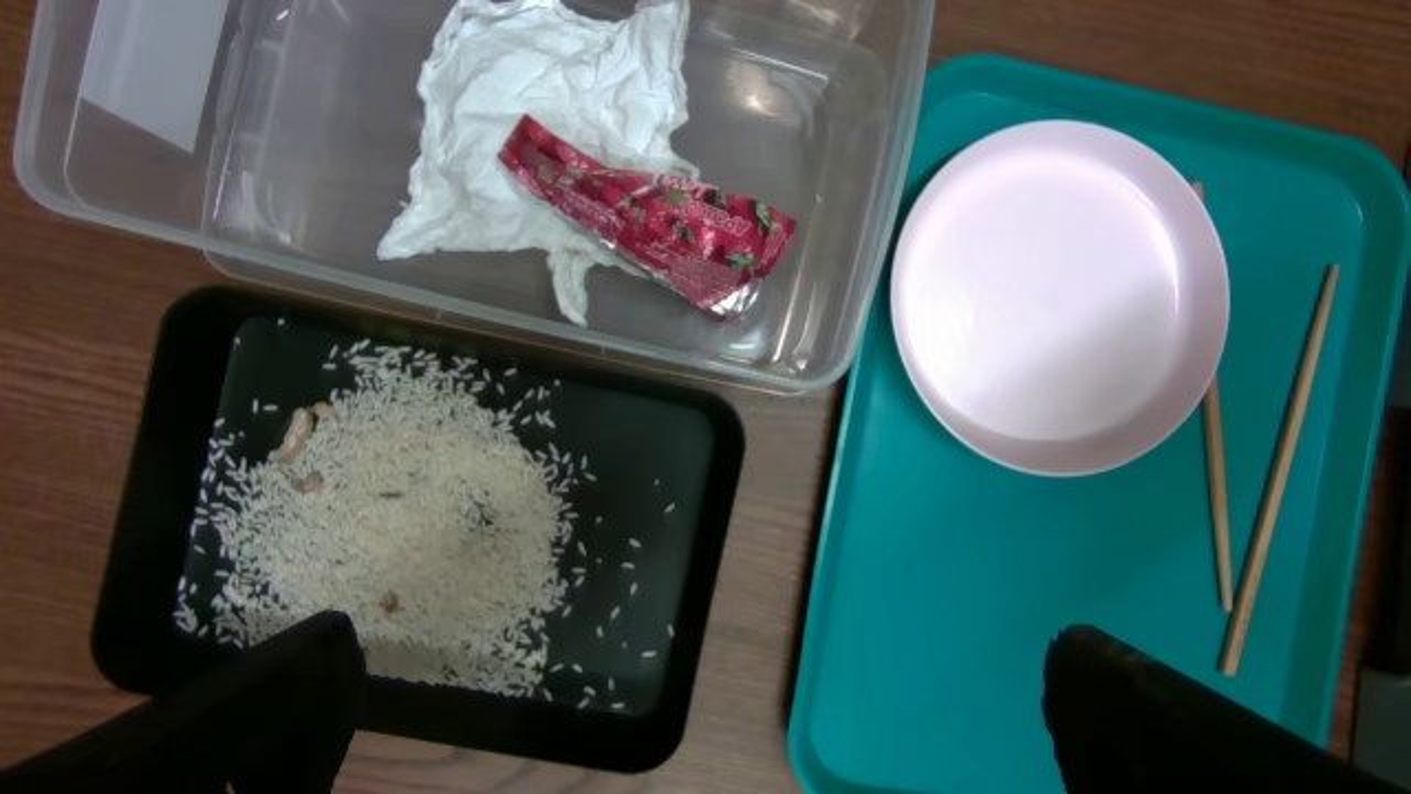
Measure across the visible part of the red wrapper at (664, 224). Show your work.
Actual size: about 13.2 cm
Edges: (504, 149), (767, 273)
Size in pixels = sqrt((767 - 504)^2 + (273 - 149)^2) = 291 px
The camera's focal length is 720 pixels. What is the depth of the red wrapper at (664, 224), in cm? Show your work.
Depth = focal length * actual size / size in pixels = 720 * 13.2 / 291 = 32.7 cm
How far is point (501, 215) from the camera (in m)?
0.332
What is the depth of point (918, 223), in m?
0.373
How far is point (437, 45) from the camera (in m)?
0.345
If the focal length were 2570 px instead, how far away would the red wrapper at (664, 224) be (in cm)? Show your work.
Depth = focal length * actual size / size in pixels = 2570 * 13.2 / 291 = 116.6 cm
